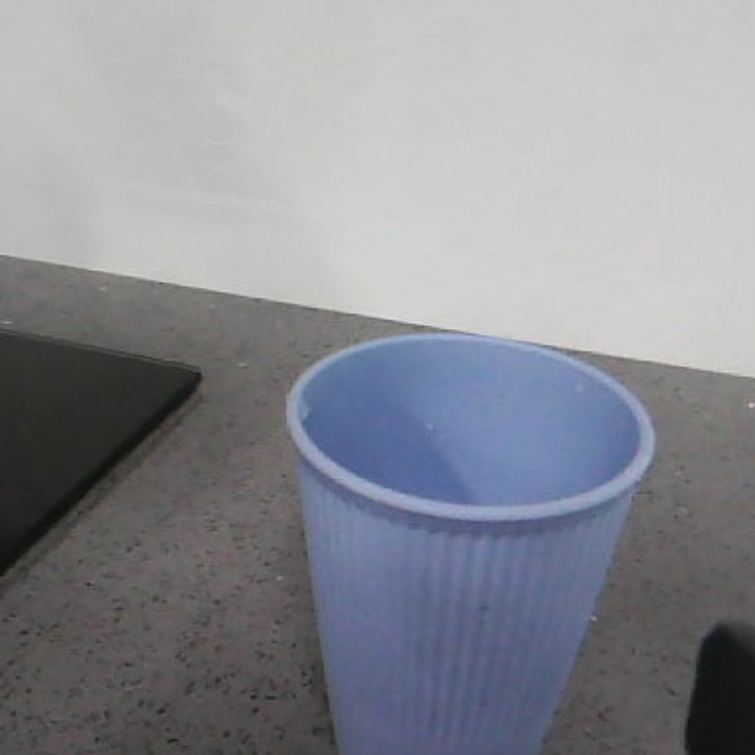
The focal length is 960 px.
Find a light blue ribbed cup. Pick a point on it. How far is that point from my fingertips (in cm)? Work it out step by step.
Where the fingertips would meet: pixel (357, 695), depth: about 11.7 cm
Light blue ribbed cup: pixel (469, 575), depth: about 19.2 cm
Forward = object depth - fingertip depth = 19.2 - 11.7 = 7.5 cm
Right of the fingertips: about 2.3 cm
Down from the fingertips: about -0.4 cm
Distance = sqrt(forward^2 + right^2 + down^2) = sqrt(7.5^2 + 2.3^2 + (-0.4)^2) = 7.9 cm
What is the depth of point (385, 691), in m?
0.221
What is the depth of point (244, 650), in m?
0.302
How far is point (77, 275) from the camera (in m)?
0.556
